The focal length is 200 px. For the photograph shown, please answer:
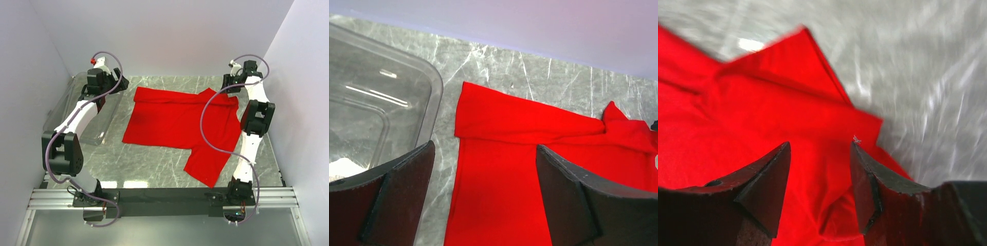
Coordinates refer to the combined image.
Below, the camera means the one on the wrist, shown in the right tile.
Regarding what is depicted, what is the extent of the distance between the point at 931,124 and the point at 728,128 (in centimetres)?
20.0

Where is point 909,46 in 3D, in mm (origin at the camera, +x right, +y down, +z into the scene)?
(71, -64, 172)

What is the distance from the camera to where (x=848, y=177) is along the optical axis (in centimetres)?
17.2

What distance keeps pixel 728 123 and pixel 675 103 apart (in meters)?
0.08

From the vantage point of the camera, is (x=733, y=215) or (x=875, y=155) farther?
(x=875, y=155)

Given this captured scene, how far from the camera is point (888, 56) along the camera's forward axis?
178 mm

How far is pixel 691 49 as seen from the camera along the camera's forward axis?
225 mm

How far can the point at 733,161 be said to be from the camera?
24.4cm

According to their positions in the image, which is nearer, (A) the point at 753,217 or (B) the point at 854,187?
(A) the point at 753,217

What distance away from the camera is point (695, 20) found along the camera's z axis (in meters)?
0.23

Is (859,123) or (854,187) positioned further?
(859,123)

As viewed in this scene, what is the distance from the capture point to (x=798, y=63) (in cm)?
19.5

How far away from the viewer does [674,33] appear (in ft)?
0.78

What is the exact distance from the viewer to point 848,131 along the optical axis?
18.0 cm

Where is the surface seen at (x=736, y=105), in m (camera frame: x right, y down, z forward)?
(-0.092, -0.017, 0.206)

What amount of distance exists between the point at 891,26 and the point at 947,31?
44 mm

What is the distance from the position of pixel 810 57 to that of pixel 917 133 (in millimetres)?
122

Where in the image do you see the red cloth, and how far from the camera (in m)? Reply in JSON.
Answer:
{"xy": [761, 103], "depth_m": 0.199}
